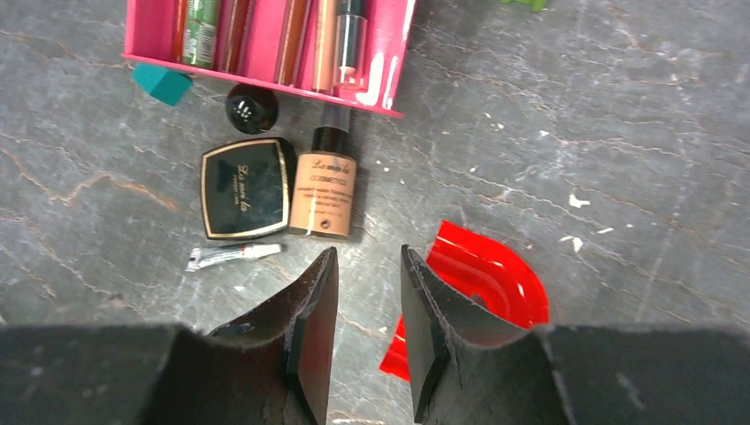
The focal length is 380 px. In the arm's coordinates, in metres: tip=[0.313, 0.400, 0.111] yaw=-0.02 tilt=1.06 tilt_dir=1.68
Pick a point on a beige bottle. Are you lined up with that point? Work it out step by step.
Beige bottle: pixel (326, 168)
Where the gripper would land if it went straight down: (403, 264)
Offset right in the image ≈ -0.040 m
Offset up in the image ≈ 0.054 m
Image right, in the arm's axes = (cos(yaw), sin(yaw)) = (cos(-0.02), sin(-0.02)) = (1.000, -0.020)
Image up, in the arm's axes = (-sin(yaw), cos(yaw)) = (0.020, 1.000)
Move = offset right × image right + offset up × image up = -0.040 × (1.000, -0.020) + 0.054 × (0.020, 1.000) = (-0.039, 0.055) m
Target = tip + move = (0.313, 0.400) + (-0.039, 0.055) = (0.274, 0.455) m
Distance to move = √((-0.039)² + 0.055²) = 0.067 m
Lined up (within 0.02 m)? 0.067 ≥ 0.02, so no
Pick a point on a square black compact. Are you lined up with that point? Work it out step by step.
Square black compact: pixel (248, 168)
Where the gripper would land if it went straight down: (403, 264)
Offset right in the image ≈ -0.099 m
Offset up in the image ≈ 0.062 m
Image right, in the arm's axes = (cos(yaw), sin(yaw)) = (cos(-0.02), sin(-0.02)) = (1.000, -0.020)
Image up, in the arm's axes = (-sin(yaw), cos(yaw)) = (0.020, 1.000)
Move = offset right × image right + offset up × image up = -0.099 × (1.000, -0.020) + 0.062 × (0.020, 1.000) = (-0.098, 0.064) m
Target = tip + move = (0.313, 0.400) + (-0.098, 0.064) = (0.215, 0.464) m
Distance to move = √((-0.098)² + 0.064²) = 0.117 m
Lined up (within 0.02 m)? 0.117 ≥ 0.02, so no
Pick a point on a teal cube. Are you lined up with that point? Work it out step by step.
Teal cube: pixel (163, 81)
Where the gripper would land if it went straight down: (403, 264)
Offset right in the image ≈ -0.171 m
Offset up in the image ≈ 0.130 m
Image right, in the arm's axes = (cos(yaw), sin(yaw)) = (cos(-0.02), sin(-0.02)) = (1.000, -0.020)
Image up, in the arm's axes = (-sin(yaw), cos(yaw)) = (0.020, 1.000)
Move = offset right × image right + offset up × image up = -0.171 × (1.000, -0.020) + 0.130 × (0.020, 1.000) = (-0.168, 0.133) m
Target = tip + move = (0.313, 0.400) + (-0.168, 0.133) = (0.145, 0.533) m
Distance to move = √((-0.168)² + 0.133²) = 0.214 m
Lined up (within 0.02 m)? 0.214 ≥ 0.02, so no
